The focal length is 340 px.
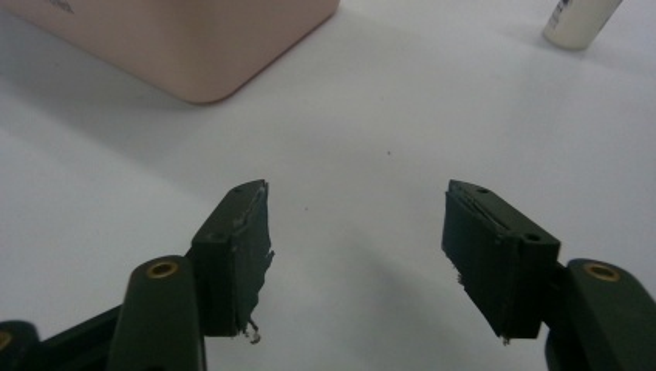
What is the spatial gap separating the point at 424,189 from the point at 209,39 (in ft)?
0.39

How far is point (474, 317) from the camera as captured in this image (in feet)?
0.39

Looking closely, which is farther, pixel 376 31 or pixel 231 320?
pixel 376 31

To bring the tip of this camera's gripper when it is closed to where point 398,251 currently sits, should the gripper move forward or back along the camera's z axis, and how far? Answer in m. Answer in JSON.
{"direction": "forward", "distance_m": 0.022}

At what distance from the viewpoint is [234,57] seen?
0.17m

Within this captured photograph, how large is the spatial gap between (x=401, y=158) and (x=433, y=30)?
123 millimetres

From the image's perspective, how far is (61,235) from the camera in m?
0.13

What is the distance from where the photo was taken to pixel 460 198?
0.09 meters

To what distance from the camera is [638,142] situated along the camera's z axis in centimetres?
17.3

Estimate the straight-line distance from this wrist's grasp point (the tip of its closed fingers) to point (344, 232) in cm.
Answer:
2.9

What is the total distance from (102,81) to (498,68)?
0.23 meters

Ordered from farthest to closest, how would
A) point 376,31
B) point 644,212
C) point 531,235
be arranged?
point 376,31
point 644,212
point 531,235

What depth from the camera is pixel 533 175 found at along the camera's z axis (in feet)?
0.52

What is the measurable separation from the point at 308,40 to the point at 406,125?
93 mm

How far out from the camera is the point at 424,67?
0.21m

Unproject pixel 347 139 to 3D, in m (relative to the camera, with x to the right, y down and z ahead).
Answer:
(0.010, -0.023, 0.169)

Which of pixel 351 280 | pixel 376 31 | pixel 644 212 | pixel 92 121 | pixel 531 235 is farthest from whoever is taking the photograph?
pixel 376 31

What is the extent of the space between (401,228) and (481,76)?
121mm

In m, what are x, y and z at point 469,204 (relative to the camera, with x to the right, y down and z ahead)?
(0.036, 0.005, 0.085)

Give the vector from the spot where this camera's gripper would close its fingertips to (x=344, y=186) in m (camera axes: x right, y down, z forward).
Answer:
(-0.001, -0.006, 0.039)

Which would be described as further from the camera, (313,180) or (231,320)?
(313,180)

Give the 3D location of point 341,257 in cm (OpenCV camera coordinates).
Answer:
(0.5, 2.8, 13.2)

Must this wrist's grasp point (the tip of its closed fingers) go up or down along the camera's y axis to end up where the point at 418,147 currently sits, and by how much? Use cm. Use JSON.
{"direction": "up", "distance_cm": 2.5}

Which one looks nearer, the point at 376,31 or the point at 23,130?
the point at 23,130

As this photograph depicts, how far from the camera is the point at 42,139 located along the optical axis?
0.534 ft

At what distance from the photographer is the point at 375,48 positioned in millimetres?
216

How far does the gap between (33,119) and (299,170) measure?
14.0 cm
